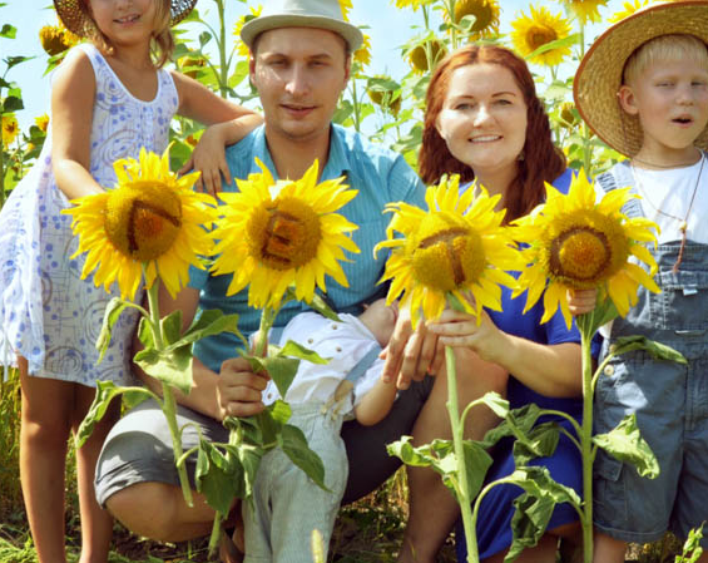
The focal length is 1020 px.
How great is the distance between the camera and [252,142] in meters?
2.98

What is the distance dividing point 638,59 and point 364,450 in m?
1.28

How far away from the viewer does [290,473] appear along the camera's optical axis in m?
2.41

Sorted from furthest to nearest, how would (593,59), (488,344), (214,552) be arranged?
(214,552), (593,59), (488,344)

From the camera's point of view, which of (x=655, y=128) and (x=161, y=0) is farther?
(x=161, y=0)

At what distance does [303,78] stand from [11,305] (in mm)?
1038

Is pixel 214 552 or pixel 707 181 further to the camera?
pixel 214 552

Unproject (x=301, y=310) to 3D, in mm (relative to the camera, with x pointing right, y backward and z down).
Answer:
(-143, -2831, 79)

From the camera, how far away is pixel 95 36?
3.08 m

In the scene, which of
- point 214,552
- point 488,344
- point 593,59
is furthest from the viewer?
point 214,552

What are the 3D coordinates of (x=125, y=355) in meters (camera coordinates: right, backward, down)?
(-0.63, -2.90, 0.21)

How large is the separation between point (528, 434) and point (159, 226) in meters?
0.90

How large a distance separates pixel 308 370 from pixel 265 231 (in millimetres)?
555

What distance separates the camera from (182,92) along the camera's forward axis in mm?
3254

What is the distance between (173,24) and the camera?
3.44m

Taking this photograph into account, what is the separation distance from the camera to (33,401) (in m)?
2.99

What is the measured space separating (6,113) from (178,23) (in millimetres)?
1385

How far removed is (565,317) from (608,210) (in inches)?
15.6

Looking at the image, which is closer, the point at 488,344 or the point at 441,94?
the point at 488,344

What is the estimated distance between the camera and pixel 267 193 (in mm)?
2058

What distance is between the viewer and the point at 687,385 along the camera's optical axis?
2402mm

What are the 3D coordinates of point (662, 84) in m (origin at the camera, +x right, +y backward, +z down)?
(0.78, -2.52, -0.50)

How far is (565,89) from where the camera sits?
3610mm
